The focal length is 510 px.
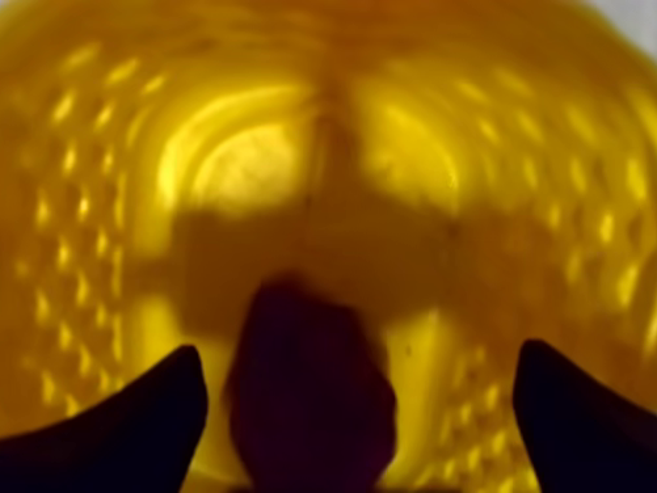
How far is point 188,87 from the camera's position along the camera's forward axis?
16.7 centimetres

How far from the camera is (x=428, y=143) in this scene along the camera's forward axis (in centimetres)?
17.4

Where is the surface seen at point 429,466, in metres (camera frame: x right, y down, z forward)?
(0.042, 0.094, 0.201)

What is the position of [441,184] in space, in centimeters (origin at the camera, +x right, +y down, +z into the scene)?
(4.0, -2.2, 17.7)

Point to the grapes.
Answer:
(311,395)

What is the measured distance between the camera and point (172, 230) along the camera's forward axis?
0.571ft

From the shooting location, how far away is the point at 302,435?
18.4cm

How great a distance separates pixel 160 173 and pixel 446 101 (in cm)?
10.3

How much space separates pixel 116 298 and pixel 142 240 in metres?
0.03

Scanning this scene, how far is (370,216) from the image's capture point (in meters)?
0.17

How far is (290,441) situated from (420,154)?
11.6cm

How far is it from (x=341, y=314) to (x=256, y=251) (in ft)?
0.12

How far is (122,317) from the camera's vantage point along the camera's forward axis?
18.0 cm

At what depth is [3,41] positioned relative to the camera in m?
0.17

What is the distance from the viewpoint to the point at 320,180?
0.561ft
